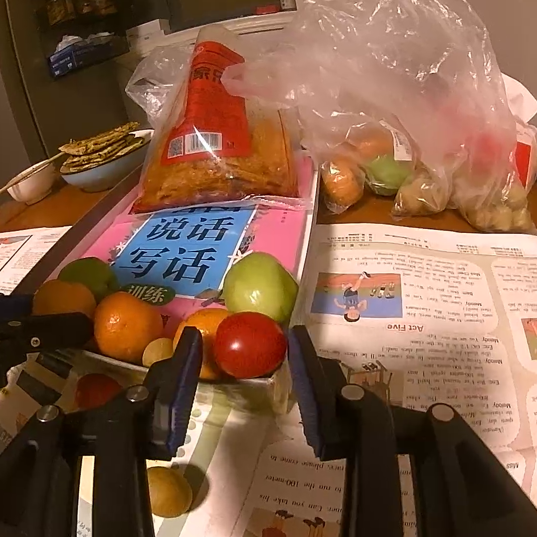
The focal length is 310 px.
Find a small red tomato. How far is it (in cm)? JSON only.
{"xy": [249, 346], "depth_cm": 11.2}
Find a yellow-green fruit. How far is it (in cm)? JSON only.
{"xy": [169, 490], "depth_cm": 10.0}
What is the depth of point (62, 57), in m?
0.73
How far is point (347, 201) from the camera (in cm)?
26.8
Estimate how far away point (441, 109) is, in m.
0.18
